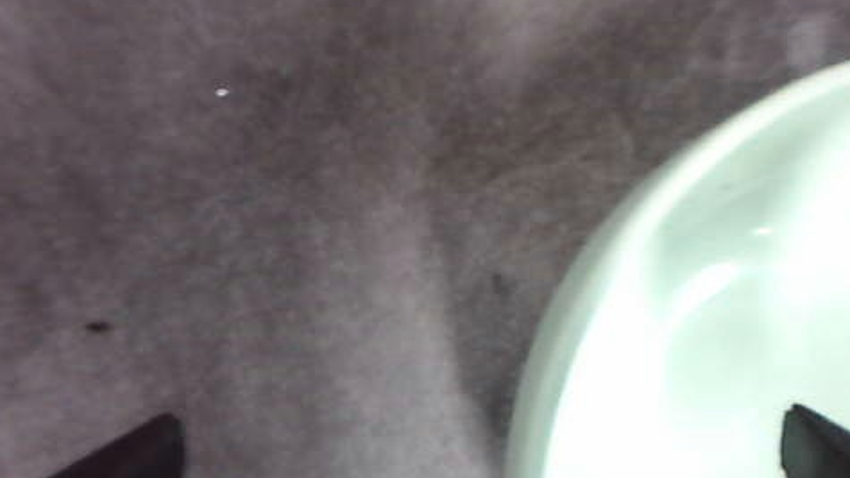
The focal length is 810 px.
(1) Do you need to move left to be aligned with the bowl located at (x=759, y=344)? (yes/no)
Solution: No.
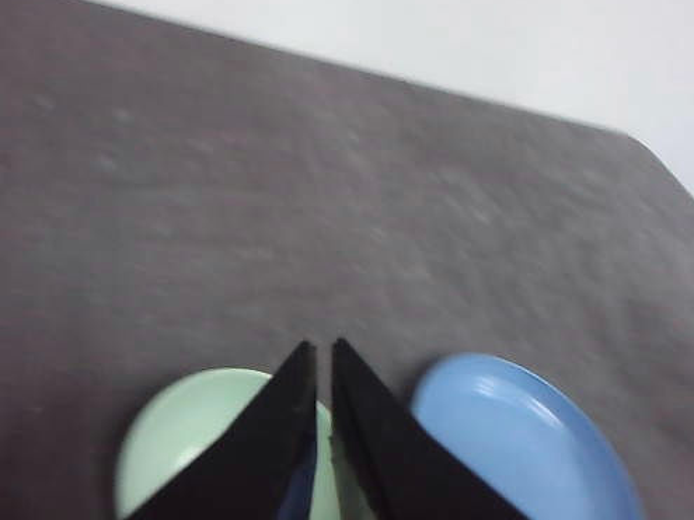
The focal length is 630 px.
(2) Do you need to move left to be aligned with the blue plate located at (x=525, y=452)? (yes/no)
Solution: No.
